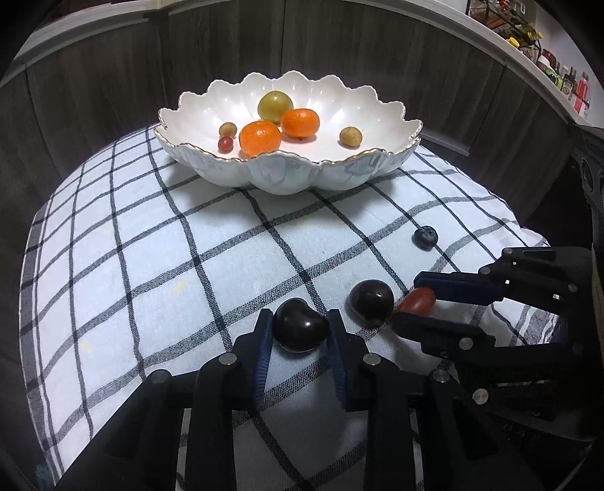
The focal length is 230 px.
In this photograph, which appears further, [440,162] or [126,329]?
[440,162]

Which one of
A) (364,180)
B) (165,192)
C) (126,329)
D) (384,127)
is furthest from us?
(384,127)

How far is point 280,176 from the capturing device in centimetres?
14.3

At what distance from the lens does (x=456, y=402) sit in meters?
0.05

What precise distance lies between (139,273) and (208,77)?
2.103ft

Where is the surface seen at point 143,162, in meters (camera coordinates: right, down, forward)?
(-0.202, -0.122, 0.232)

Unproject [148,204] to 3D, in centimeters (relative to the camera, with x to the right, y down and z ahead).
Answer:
(-14.6, -5.0, 18.8)

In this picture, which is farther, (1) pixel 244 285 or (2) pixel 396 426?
(1) pixel 244 285

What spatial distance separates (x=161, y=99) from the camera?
1.681 feet

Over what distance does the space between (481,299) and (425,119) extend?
24.03 inches

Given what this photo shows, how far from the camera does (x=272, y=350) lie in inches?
4.88

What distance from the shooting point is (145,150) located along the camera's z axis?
24.9 cm

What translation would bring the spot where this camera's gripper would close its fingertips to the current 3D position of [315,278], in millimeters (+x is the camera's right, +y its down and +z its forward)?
(11, -20, 25)

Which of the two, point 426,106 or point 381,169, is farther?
point 426,106

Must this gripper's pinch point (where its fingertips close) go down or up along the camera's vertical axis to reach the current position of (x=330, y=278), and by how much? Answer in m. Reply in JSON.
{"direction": "up", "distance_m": 0.020}

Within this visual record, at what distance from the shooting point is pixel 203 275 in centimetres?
15.0

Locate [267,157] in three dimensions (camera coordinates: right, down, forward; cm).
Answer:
(-1.9, -5.7, 12.4)

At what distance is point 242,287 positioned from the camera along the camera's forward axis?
14.8cm

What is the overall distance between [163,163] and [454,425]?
32.5cm

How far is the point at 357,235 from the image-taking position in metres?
0.18

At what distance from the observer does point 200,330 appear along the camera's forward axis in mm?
127

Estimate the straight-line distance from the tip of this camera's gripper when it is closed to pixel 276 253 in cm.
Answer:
5.3

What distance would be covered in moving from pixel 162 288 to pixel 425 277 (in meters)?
0.17

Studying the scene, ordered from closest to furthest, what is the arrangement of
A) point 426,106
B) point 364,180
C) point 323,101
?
point 364,180
point 323,101
point 426,106

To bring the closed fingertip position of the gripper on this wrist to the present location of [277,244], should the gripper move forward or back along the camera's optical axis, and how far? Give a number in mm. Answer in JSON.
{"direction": "forward", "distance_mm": 40}

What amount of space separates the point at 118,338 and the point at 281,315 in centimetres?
11.5

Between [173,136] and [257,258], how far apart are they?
5.96 inches
